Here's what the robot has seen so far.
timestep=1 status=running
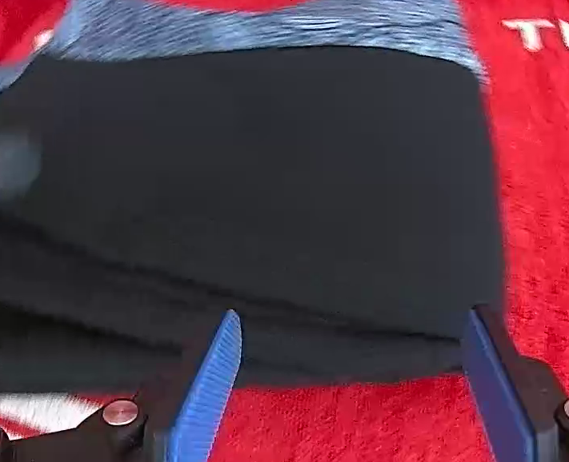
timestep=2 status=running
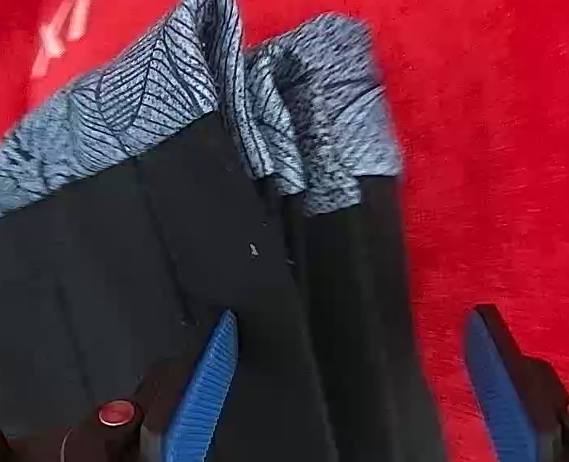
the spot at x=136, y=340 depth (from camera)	15.5 cm
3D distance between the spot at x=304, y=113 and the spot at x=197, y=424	8.4 cm
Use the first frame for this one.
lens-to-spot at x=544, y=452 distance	6.8 cm
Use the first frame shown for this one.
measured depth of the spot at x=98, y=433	7.7 cm
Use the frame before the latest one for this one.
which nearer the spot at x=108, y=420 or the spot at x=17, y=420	the spot at x=108, y=420
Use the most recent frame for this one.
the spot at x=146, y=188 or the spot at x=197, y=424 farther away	the spot at x=146, y=188
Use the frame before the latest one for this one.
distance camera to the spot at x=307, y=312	19.5 cm
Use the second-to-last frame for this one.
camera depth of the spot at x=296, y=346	19.6 cm
